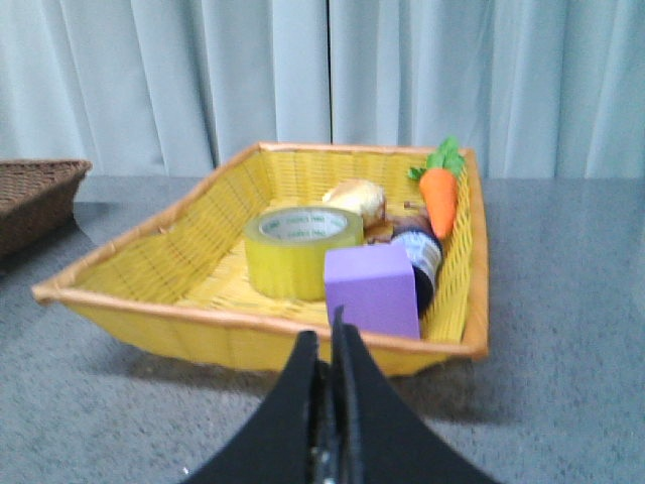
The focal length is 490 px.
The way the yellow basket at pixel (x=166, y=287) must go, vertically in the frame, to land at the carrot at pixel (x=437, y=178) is up.
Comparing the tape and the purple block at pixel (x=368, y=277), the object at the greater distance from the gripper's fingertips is the tape.
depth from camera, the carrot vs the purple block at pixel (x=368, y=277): farther
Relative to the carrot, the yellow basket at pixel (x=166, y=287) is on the left in the image.
